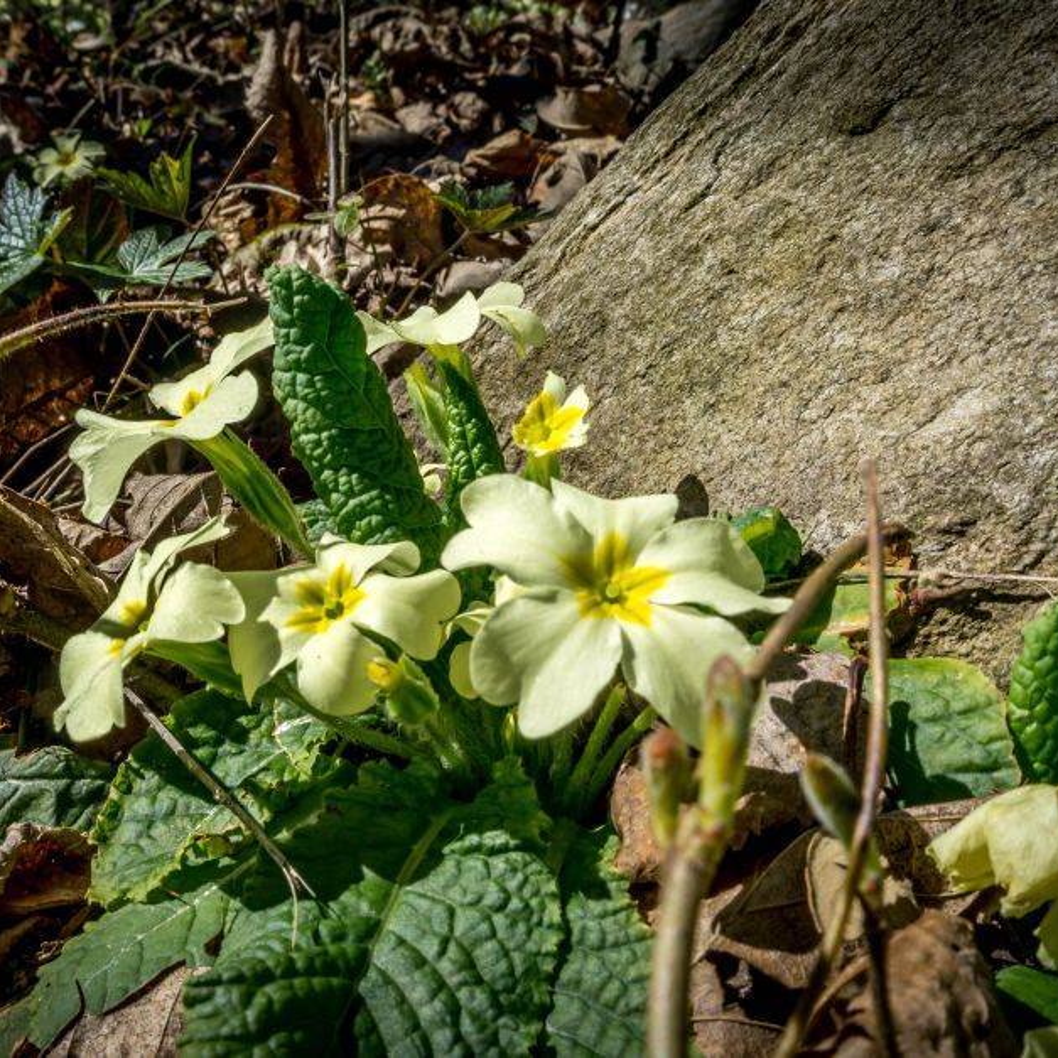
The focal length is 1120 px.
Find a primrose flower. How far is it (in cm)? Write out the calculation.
Pixel: (601, 598)
Opposite edges: (442, 561), (780, 609)
Size in the image = √((780 − 442)² + (609 − 561)²) = 341 px
Real size ≈ 2.7 cm
Distance = focal length × real size / size in the image = 1120 × 2.7 / 341 = 8.9 cm
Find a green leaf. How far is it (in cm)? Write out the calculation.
Pixel: (346, 417)
Opposite edges: (280, 269), (426, 562)
Size in the image = √((426 − 280)² + (562 − 269)²) = 327 px
Real size ≈ 3.4 cm
Distance = focal length × real size / size in the image = 1120 × 3.4 / 327 = 11.6 cm
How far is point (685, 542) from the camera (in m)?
0.090
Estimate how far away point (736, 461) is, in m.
0.129
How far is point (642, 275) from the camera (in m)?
0.146
